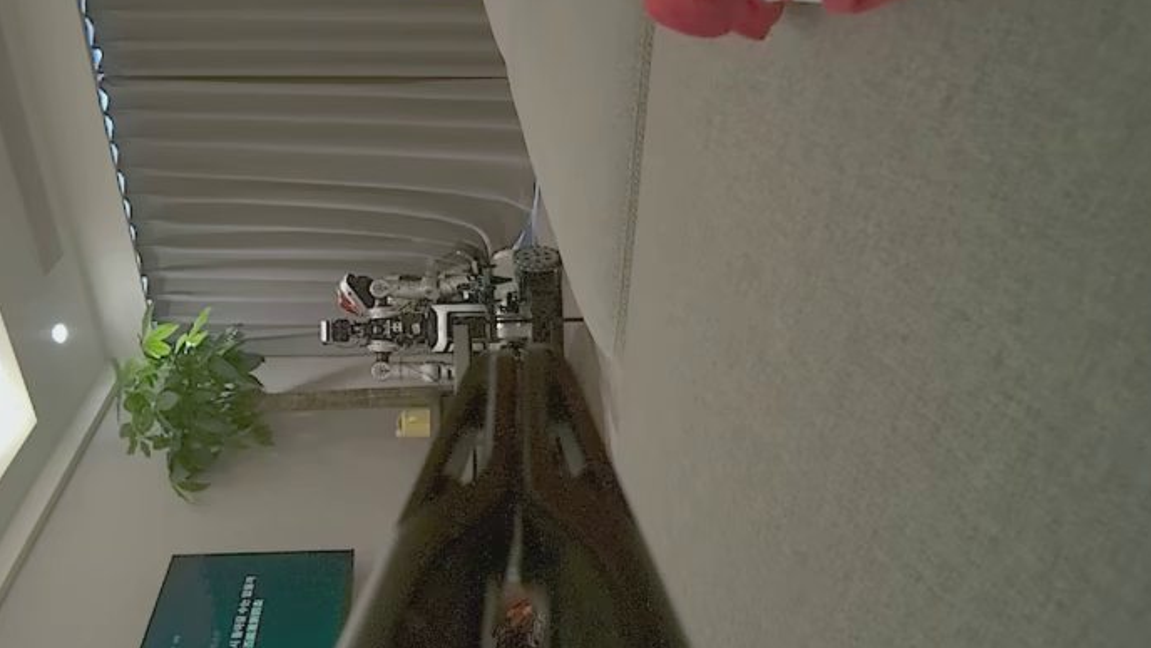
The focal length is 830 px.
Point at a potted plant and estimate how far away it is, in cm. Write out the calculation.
Position in the image: (189, 384)
Opposite edges: (185, 332), (202, 486)
Span in the image = √((202 − 185)² + (486 − 332)²) = 155 px
Real span ≈ 71.6 cm
Depth = focal length × real span ÷ span in the image = 830 × 71.6 ÷ 155 = 383.4 cm
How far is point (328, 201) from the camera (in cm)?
419.8
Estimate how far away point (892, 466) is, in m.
0.214
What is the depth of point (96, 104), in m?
3.848
